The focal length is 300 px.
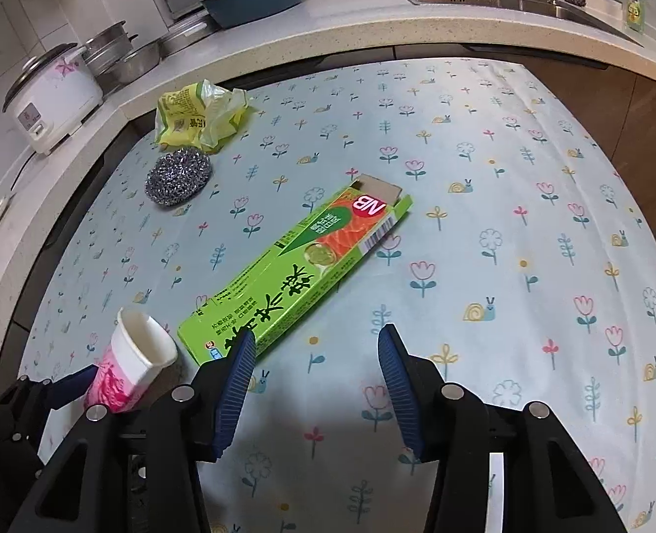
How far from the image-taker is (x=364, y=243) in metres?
0.177

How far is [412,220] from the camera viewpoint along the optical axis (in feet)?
0.657

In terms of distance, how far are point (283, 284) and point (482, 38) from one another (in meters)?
0.440

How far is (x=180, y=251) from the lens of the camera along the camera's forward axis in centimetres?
24.4

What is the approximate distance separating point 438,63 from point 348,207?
314mm

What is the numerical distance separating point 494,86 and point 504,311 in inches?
11.36

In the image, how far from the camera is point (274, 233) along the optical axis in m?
0.225

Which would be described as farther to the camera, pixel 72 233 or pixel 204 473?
pixel 72 233

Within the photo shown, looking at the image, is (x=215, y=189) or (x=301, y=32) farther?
(x=301, y=32)

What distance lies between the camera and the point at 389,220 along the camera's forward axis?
185 mm

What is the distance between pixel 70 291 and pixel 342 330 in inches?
12.95

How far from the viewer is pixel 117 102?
46.5 cm

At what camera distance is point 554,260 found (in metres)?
0.157

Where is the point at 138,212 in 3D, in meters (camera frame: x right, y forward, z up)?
(-0.223, 0.308, 0.063)

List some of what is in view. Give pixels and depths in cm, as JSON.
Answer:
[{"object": "steel scrubber", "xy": [178, 177], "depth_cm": 26.4}, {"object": "yellow wrapper", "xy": [197, 118], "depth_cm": 31.6}, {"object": "long green box", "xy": [295, 273], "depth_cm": 17.4}]

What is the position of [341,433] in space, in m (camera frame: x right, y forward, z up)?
(0.007, 0.139, -0.085)

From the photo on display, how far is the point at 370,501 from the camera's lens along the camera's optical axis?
11.6 cm
